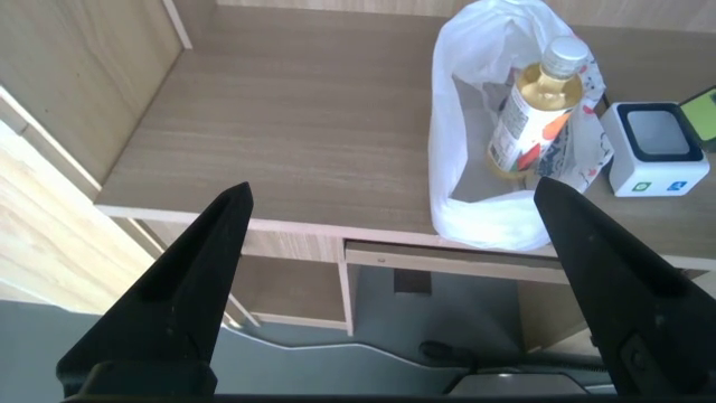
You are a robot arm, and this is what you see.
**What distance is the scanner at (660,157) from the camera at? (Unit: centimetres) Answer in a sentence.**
From the lens, the scanner at (660,157) is about 43.3 cm away.

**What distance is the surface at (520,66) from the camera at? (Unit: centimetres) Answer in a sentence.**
From the lens, the surface at (520,66) is about 53.6 cm away.

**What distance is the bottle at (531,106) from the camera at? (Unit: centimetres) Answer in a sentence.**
From the lens, the bottle at (531,106) is about 38.4 cm away.

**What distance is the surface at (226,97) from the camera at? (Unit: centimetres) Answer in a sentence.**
From the lens, the surface at (226,97) is about 55.3 cm away.

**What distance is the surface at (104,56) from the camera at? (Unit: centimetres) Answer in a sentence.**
From the lens, the surface at (104,56) is about 45.9 cm away.

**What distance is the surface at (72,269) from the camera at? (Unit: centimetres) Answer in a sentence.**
From the lens, the surface at (72,269) is about 71.2 cm away.

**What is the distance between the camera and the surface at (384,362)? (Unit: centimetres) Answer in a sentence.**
Seen from the camera, the surface at (384,362) lies at a depth of 100.1 cm.

